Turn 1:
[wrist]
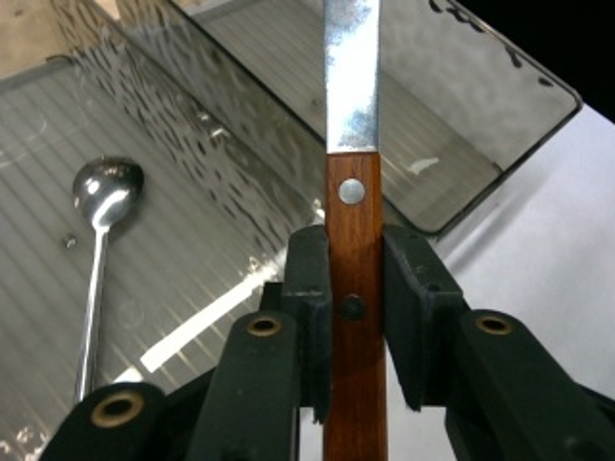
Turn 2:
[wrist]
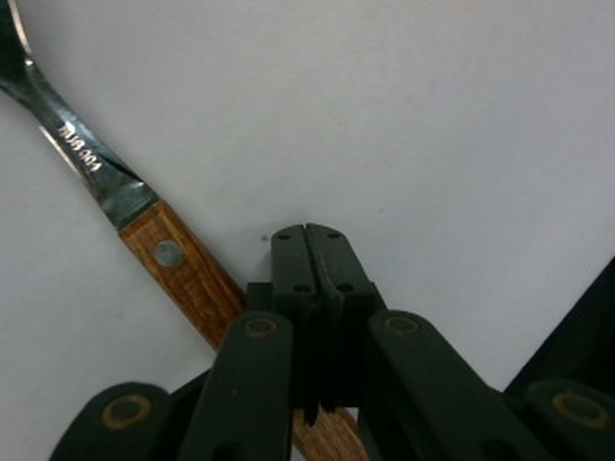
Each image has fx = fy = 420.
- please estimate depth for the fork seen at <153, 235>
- about 95mm
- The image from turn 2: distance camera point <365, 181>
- about 115mm
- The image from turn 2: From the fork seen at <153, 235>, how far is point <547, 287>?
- about 114mm
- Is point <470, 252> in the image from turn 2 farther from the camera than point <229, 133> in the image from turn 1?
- nope
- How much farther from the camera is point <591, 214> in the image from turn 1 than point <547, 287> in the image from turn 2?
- 166mm
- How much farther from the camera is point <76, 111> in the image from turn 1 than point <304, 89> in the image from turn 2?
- 159mm
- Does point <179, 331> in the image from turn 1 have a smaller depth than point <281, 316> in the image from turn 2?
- nope
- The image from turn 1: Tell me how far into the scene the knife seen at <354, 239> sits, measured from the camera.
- about 88mm
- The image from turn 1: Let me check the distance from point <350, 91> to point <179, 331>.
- about 165mm
